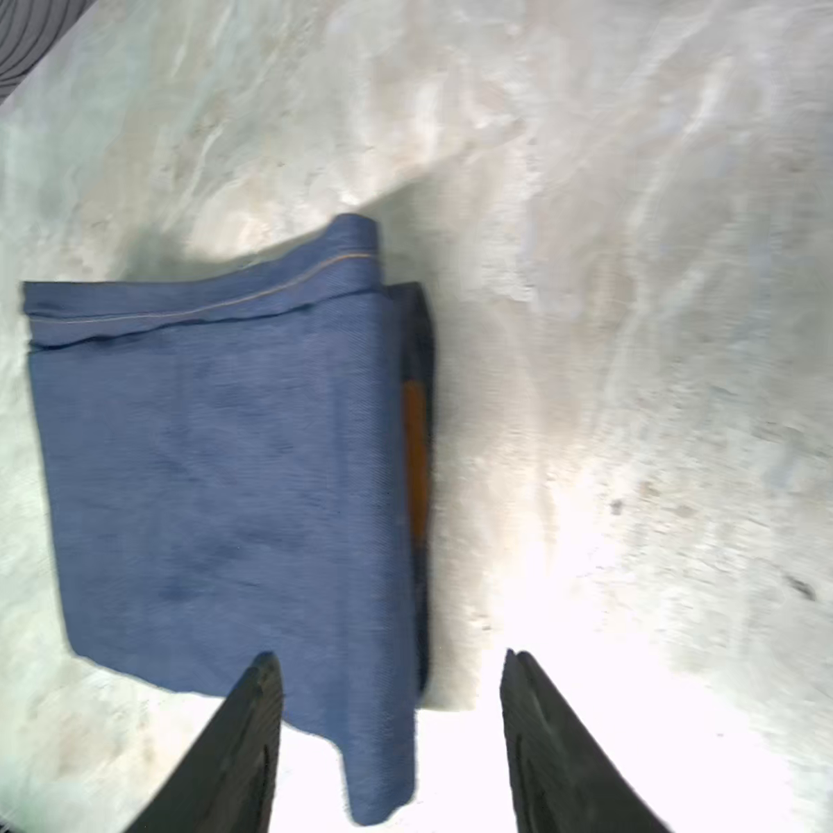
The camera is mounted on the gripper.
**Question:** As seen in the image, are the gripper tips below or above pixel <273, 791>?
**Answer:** Above

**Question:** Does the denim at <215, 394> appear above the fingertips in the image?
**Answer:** Yes

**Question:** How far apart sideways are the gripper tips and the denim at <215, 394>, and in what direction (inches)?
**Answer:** 3.5 inches left

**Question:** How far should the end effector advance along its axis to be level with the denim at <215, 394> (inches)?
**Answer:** About 6.4 inches

